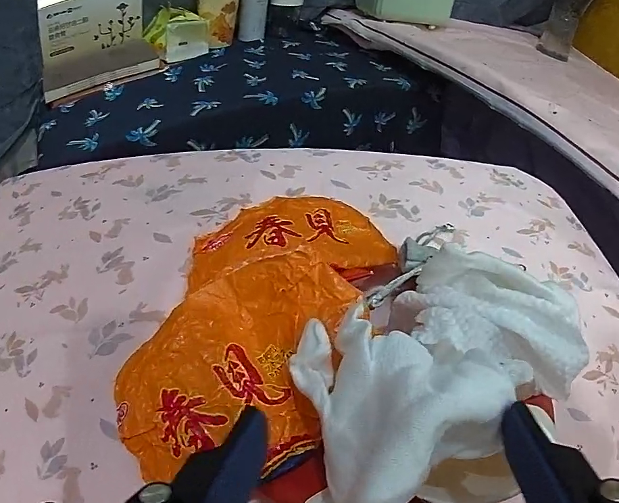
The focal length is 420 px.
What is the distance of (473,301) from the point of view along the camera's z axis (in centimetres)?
16.3

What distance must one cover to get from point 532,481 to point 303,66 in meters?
0.75

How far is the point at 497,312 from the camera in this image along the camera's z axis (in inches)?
6.16

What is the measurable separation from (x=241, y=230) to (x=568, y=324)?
0.20 meters

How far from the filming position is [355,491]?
105 millimetres

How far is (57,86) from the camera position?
556mm

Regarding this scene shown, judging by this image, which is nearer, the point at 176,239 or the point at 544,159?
the point at 176,239

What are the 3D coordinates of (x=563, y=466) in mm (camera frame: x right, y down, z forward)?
(53, 45, 67)

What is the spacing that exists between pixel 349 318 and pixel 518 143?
2.208ft

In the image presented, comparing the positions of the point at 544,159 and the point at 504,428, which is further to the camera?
the point at 544,159

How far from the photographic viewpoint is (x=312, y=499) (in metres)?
0.15

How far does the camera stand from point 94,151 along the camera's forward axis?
47.1 centimetres

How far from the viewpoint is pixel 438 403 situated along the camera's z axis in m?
0.10

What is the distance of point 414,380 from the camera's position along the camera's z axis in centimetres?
11.3

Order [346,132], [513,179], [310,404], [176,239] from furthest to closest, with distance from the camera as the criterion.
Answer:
[346,132] → [513,179] → [176,239] → [310,404]

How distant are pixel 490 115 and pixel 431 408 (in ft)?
2.43

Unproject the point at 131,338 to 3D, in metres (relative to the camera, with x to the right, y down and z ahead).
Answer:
(-0.115, 0.051, 0.244)
